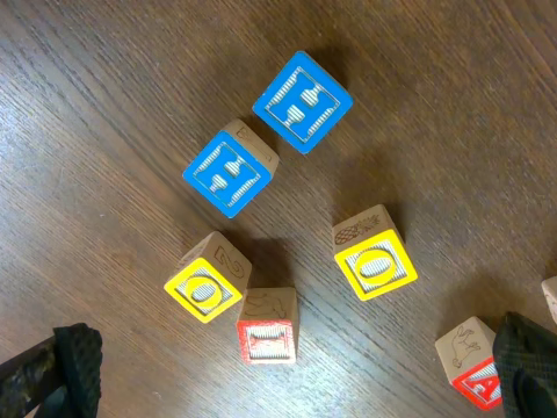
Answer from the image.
- What is the distance between the camera and the spot at pixel column 443, row 96? Roughly is fine.
- about 17 cm
- The spot at pixel column 522, row 332 is how far from the camera? Roughly is fine.
- about 8 cm
- Which is at less depth: the spot at pixel column 541, row 130 or the spot at pixel column 445, row 345?
- the spot at pixel column 541, row 130
- Please report the distance between the lens and the spot at pixel column 183, row 76. Roughly is fine.
- about 18 cm
- What is the distance between the spot at pixel column 183, row 76 and the spot at pixel column 522, row 332, measured point to point? Roughly is fine.
- about 17 cm
